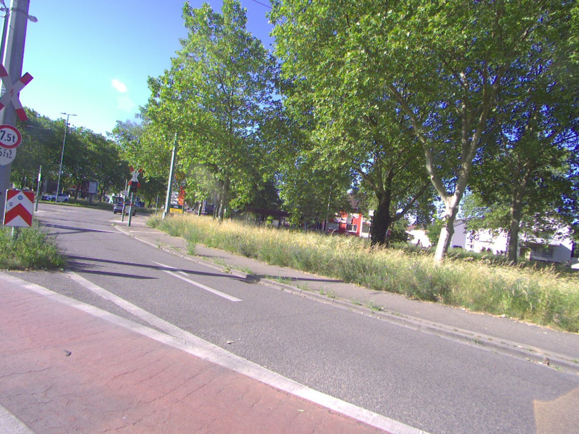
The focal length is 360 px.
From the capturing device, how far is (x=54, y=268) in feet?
24.9

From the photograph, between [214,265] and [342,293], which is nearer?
[342,293]

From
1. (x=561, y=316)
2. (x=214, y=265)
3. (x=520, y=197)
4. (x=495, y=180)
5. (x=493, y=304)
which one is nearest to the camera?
(x=561, y=316)

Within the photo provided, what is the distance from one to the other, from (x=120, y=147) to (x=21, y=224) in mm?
42930

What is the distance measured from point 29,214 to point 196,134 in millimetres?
13427

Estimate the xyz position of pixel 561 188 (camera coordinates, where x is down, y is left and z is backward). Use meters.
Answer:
(-2.00, -19.72, -26.11)

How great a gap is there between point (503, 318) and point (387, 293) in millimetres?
2653

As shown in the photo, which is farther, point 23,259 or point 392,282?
point 392,282

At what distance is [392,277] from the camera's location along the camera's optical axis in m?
9.90

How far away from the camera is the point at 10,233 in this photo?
795 cm

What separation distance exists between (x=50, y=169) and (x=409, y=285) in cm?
7829

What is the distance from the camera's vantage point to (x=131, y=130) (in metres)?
45.3

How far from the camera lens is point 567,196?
93.8ft

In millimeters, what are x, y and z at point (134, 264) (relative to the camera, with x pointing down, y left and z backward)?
(1288, 4385, -10030)

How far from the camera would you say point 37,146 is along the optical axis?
6716cm

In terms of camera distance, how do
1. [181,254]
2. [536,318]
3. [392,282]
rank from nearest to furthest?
[536,318], [392,282], [181,254]

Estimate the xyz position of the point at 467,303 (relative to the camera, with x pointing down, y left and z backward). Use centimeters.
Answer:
(201, -426, -854)

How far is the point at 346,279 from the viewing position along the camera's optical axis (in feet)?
35.3

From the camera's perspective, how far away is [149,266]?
997cm

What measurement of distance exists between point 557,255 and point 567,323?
65598mm

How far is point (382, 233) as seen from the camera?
2848 centimetres

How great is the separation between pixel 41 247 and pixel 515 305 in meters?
10.8

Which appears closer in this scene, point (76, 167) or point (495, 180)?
point (495, 180)
